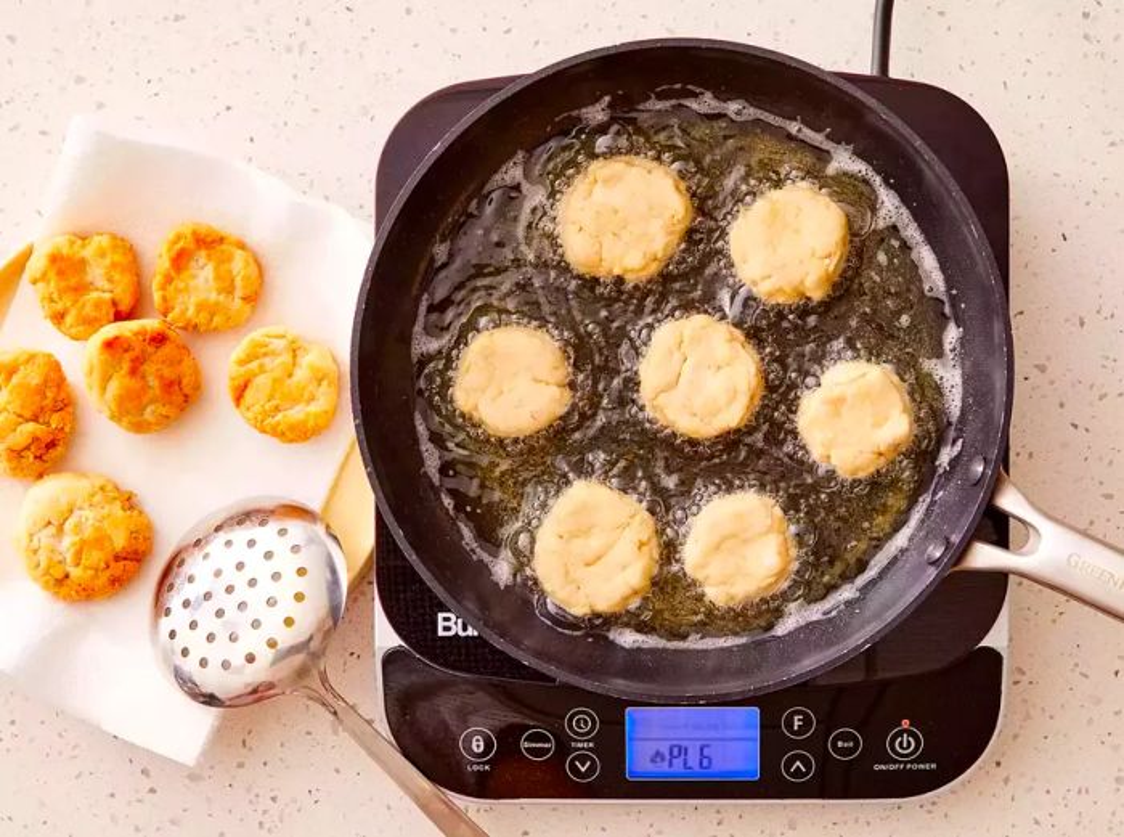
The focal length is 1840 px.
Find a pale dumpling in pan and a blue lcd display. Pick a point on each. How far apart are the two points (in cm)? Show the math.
Pale dumpling in pan: at (596, 550), depth ≈ 88.2 cm
Blue lcd display: at (692, 743), depth ≈ 91.4 cm
Gap across the image ≈ 11.0 cm
Depth gap = 91.4 − 88.2 = 3.2 cm
Straight-line distance = √(gap across the image² + depth gap²) = √(11.0² + 3.2²) = 11.5 cm
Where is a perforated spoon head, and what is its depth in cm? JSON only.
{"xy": [249, 603], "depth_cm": 90.4}
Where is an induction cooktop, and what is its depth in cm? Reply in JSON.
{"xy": [728, 743], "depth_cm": 91.3}
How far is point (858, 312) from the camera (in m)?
0.891
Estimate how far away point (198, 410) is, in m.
0.952
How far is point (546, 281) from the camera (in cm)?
90.0
